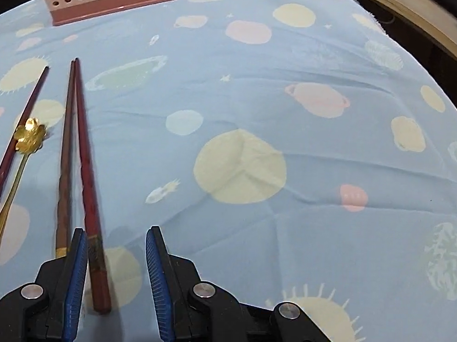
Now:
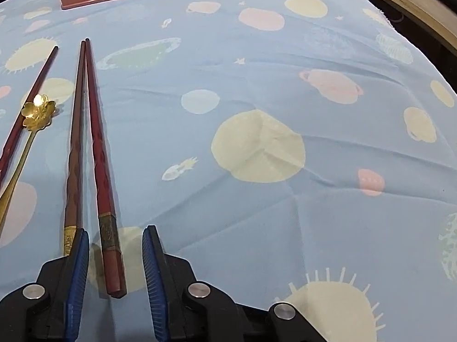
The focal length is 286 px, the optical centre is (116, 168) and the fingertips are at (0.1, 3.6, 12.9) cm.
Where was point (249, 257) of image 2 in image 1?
[228, 276]
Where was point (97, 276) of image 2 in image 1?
[86, 292]
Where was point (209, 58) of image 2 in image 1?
[195, 76]
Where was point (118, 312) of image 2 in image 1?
[105, 327]
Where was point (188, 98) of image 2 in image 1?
[173, 119]
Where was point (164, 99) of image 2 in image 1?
[150, 120]
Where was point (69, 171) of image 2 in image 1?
[60, 194]
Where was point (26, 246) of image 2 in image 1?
[21, 265]
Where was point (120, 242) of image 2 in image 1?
[107, 262]
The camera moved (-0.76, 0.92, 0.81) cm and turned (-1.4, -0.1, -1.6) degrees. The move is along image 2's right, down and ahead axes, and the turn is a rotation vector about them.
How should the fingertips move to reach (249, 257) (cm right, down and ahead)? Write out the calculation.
Match in image 1: (228, 276)
Lens distortion: too large to triangulate
Depth by eye ≈ 11.0 cm
Right of the camera ≈ 5.8 cm
Down from the camera ≈ 3.9 cm
Offset = (right, down, depth) - fingertips = (5.8, 3.9, 11.0) - (0.1, 3.6, 12.9) = (5.7, 0.3, -1.9) cm
Would closing now pinch that exact spot? no
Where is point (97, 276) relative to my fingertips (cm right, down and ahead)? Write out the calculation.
Match in image 1: (86, 292)
Lens distortion: too large to triangulate
Depth by eye ≈ 12.2 cm
Right of the camera ≈ -0.8 cm
Down from the camera ≈ 4.9 cm
Offset = (right, down, depth) - fingertips = (-0.8, 4.9, 12.2) - (0.1, 3.6, 12.9) = (-0.9, 1.3, -0.7) cm
Would closing now pinch that exact spot? maybe
